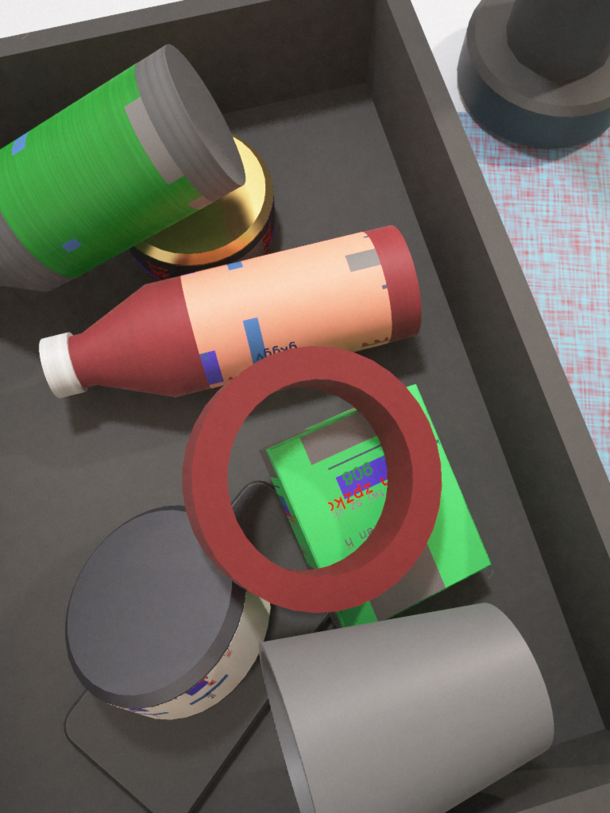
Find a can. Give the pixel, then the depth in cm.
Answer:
(160, 621), 27.8 cm

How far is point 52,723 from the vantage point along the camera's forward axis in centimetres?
31.6

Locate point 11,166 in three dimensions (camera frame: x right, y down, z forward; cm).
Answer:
(-12.7, -10.4, 29.9)

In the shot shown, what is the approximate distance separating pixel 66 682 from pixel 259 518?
0.116 meters

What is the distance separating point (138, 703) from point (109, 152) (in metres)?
0.221

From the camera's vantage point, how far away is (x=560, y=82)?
0.386m

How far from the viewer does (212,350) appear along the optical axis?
0.319 m

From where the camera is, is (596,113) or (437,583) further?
(596,113)

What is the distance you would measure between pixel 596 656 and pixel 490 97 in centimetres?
30.1

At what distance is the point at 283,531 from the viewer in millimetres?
334

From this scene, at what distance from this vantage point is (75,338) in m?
0.330

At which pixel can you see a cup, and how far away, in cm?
[406,710], 22.2 cm

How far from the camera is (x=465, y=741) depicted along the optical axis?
22.4 cm

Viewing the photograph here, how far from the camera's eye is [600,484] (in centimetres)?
27.6

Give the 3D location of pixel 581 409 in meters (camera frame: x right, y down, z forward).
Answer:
(0.146, 0.001, 0.365)

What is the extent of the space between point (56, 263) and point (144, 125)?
0.078 m

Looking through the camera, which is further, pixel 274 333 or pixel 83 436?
pixel 83 436

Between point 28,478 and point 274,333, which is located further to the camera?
point 28,478

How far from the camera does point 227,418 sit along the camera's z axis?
0.257 m
